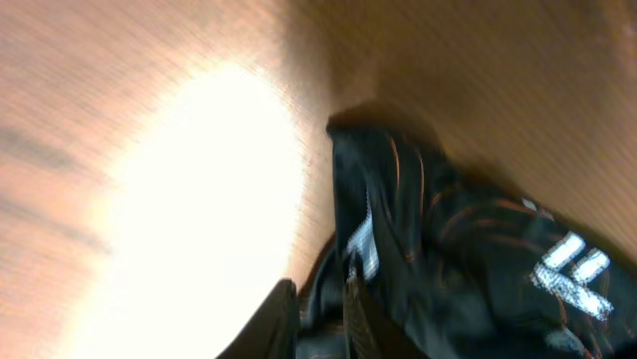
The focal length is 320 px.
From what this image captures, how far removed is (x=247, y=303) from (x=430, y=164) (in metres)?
0.139

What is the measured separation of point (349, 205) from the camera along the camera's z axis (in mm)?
171

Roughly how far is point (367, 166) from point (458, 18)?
0.075m

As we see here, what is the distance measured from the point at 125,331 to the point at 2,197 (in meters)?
0.106

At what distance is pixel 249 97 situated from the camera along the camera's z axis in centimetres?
14.5

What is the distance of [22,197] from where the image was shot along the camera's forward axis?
15.8 cm

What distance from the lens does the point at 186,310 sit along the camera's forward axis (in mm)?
202

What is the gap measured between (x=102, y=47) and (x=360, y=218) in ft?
0.462

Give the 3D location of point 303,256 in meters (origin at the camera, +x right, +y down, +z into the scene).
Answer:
(-0.010, 0.045, 0.190)

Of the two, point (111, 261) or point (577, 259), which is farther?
point (577, 259)

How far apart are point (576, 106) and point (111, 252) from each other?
0.256 meters

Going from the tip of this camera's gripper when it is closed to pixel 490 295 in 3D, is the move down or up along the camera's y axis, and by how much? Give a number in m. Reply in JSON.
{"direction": "down", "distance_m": 0.038}

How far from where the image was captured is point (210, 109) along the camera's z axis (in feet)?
0.479

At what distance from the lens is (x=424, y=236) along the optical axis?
0.182 meters

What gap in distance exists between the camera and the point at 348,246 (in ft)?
0.594

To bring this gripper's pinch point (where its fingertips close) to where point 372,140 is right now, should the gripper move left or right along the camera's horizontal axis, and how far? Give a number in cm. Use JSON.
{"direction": "right", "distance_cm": 2.6}

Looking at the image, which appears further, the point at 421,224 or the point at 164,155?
the point at 421,224

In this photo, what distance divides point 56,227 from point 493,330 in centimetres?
26.4

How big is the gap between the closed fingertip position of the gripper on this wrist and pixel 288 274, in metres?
0.104

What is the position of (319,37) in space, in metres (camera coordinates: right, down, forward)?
(0.000, -0.060, 0.136)

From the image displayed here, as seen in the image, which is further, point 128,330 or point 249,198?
point 128,330

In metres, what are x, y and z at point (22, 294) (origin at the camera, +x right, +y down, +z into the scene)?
(-0.173, 0.066, 0.185)

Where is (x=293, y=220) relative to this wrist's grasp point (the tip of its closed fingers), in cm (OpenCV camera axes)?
(-1.4, -1.2, 8.2)

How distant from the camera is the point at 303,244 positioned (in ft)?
0.608

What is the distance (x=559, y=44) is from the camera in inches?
5.69

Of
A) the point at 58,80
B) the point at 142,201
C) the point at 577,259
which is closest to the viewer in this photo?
the point at 58,80

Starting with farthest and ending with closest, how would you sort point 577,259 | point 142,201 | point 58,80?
point 577,259, point 142,201, point 58,80
